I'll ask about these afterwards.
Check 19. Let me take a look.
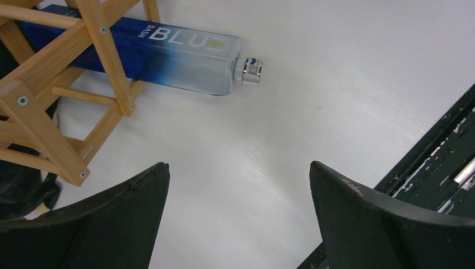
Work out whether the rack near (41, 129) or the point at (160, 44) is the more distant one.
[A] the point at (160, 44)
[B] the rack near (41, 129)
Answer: [A]
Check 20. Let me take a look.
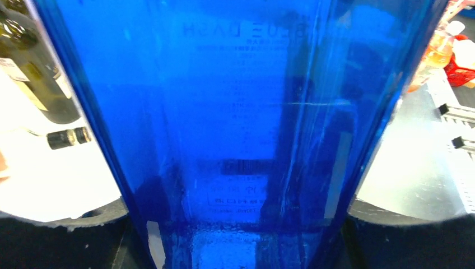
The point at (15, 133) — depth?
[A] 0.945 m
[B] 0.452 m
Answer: [B]
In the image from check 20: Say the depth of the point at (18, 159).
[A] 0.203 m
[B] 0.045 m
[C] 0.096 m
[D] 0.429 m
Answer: [D]
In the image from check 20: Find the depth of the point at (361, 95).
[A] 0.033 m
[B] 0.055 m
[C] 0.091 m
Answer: [B]
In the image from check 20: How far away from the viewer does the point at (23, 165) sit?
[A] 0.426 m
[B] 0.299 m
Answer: [A]
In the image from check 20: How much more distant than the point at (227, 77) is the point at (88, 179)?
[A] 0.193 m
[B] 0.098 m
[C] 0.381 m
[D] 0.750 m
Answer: [C]
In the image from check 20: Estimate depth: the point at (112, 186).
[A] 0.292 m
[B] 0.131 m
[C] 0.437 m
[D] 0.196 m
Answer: [C]
